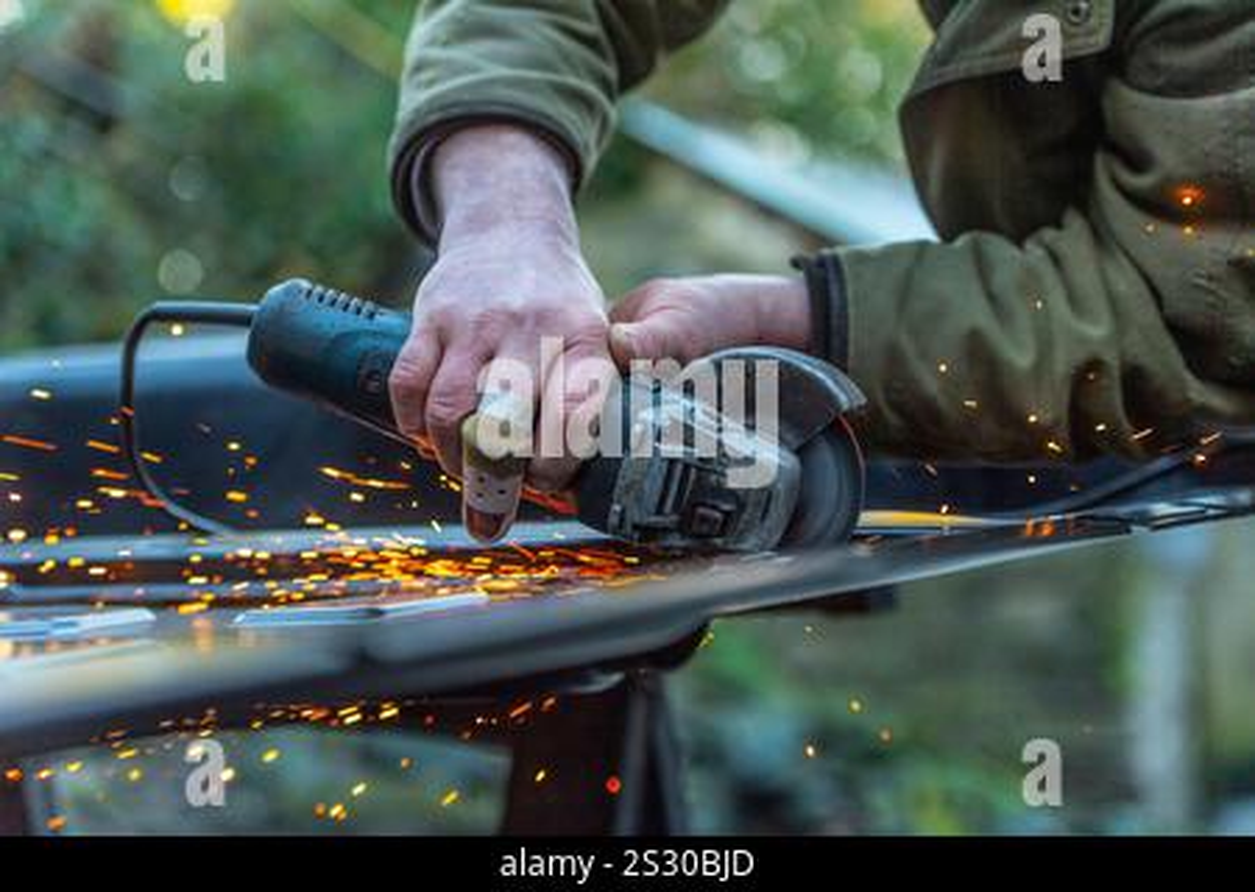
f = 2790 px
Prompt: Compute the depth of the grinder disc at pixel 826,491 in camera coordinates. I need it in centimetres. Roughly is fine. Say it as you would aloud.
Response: one hundred thirty-six centimetres

